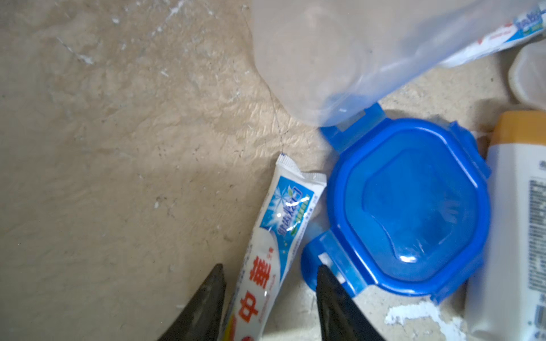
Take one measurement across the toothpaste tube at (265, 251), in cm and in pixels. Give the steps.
Actual span ≈ 2.3 cm
Edges: (248, 245), (292, 261)
Apparent span = √((292 − 248)² + (261 − 245)²) = 47 px
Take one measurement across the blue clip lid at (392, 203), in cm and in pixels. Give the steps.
Actual span ≈ 8.7 cm
Edges: (327, 193), (489, 219)
Apparent span = √((489 − 327)² + (219 − 193)²) = 164 px
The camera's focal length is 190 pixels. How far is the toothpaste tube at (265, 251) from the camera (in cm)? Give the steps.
Depth = focal length × actual span ÷ apparent span = 190 × 2.3 ÷ 47 = 9.3 cm
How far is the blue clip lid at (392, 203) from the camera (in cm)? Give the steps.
Depth = focal length × actual span ÷ apparent span = 190 × 8.7 ÷ 164 = 10.1 cm
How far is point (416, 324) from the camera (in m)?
0.11
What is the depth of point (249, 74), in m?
0.10
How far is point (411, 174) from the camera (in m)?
0.10
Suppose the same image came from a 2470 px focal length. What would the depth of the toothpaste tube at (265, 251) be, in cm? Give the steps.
Depth = focal length × actual span ÷ apparent span = 2470 × 2.3 ÷ 47 = 120.9 cm
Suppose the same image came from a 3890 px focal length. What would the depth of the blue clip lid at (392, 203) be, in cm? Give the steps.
Depth = focal length × actual span ÷ apparent span = 3890 × 8.7 ÷ 164 = 206.4 cm
